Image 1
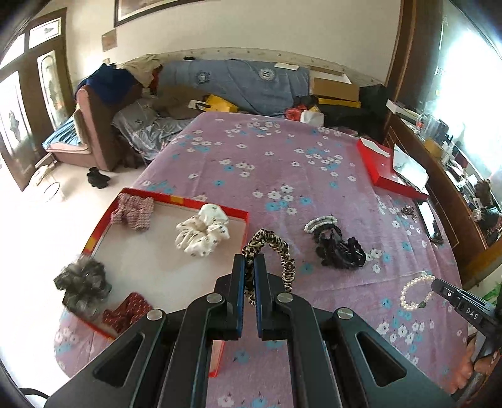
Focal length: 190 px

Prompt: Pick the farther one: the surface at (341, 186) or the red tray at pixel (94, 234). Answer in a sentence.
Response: Comparing the surface at (341, 186) with the red tray at pixel (94, 234), the object at greater depth is the surface at (341, 186).

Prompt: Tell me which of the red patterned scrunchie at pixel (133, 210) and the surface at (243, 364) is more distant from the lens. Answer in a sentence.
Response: When the red patterned scrunchie at pixel (133, 210) and the surface at (243, 364) are compared by camera distance, the farther is the red patterned scrunchie at pixel (133, 210).

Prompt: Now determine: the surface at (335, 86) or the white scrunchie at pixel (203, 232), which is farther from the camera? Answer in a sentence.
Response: Looking at the surface at (335, 86) and the white scrunchie at pixel (203, 232), the one further back is the surface at (335, 86).

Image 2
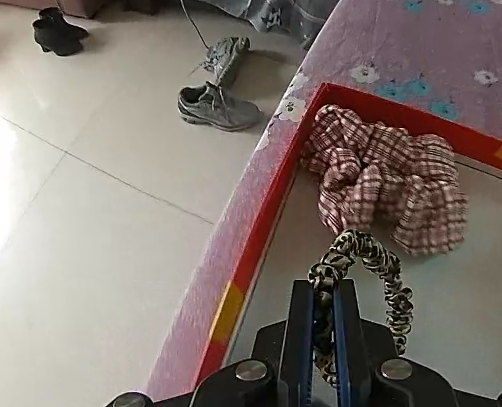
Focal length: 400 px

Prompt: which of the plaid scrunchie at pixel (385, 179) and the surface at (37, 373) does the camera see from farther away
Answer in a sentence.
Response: Seen from the camera, of the plaid scrunchie at pixel (385, 179) and the surface at (37, 373) the further one is the surface at (37, 373).

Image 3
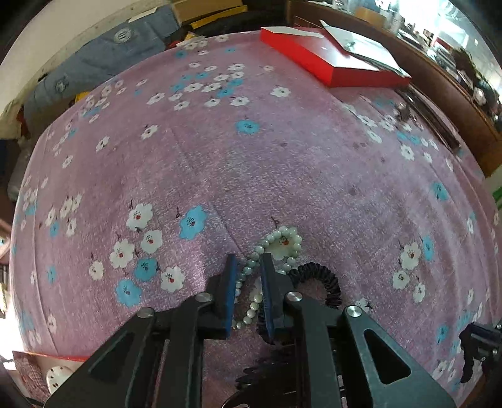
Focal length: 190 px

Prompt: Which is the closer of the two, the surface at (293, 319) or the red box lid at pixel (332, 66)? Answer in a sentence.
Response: Of the surface at (293, 319) and the red box lid at pixel (332, 66), the lower depth value goes to the surface at (293, 319).

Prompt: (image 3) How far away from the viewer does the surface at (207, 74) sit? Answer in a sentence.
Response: In camera coordinates, the surface at (207, 74) has a depth of 23.1 cm.

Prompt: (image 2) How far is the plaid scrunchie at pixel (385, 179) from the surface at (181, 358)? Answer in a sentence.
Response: distance from the plaid scrunchie at pixel (385, 179) to the surface at (181, 358) is roughly 13.0 cm

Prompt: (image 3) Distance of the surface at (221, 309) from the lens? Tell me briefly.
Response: The surface at (221, 309) is at a depth of 7.3 cm.

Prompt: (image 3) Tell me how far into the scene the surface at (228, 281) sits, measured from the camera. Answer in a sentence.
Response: The camera's distance to the surface at (228, 281) comes out to 9.2 cm.

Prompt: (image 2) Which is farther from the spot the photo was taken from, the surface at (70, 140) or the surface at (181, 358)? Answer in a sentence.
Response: Measured from the camera, the farther of the surface at (70, 140) and the surface at (181, 358) is the surface at (70, 140).

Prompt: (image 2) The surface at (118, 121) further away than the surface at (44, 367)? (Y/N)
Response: Y

